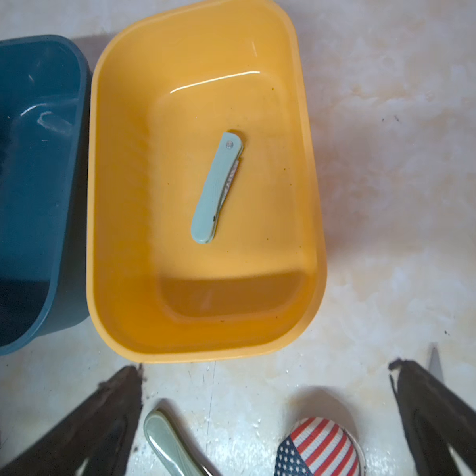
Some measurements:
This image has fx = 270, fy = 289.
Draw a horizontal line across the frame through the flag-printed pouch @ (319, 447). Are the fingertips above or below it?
above
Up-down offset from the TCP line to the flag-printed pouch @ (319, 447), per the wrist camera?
down 112 mm
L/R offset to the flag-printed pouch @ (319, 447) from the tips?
right 36 mm
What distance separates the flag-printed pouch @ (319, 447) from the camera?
about 180 mm
